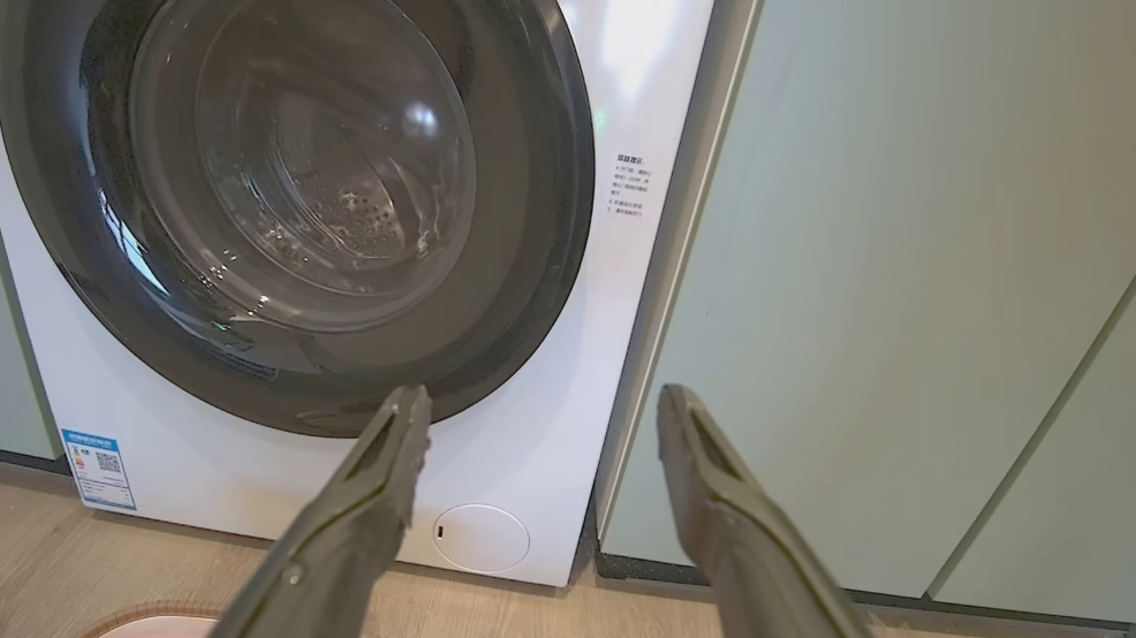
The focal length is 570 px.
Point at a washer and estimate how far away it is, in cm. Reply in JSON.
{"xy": [332, 96], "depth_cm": 46.9}
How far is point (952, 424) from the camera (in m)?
0.58
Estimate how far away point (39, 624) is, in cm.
57.5
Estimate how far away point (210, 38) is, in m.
0.45
